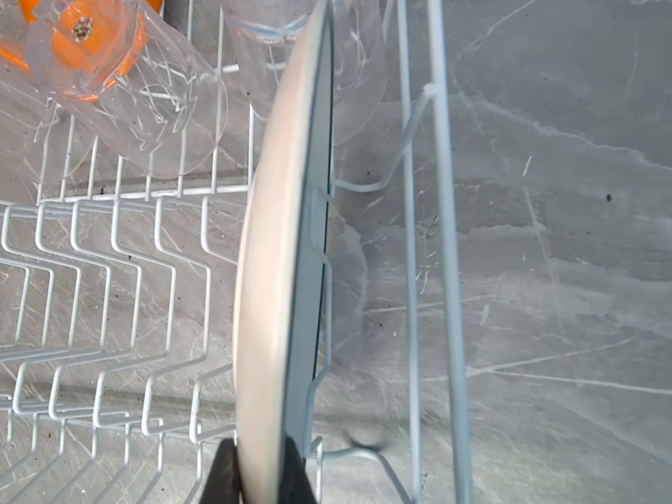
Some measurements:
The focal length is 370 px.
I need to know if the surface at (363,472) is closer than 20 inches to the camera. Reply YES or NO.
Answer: YES
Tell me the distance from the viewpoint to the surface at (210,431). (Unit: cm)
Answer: ~23 centimetres
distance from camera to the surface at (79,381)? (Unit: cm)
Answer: ~25 centimetres
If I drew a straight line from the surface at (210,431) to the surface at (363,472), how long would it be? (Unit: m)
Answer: ~0.10 metres
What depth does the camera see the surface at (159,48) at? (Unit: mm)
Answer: ~173 millimetres
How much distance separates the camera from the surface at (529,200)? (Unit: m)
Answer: ~0.24 metres
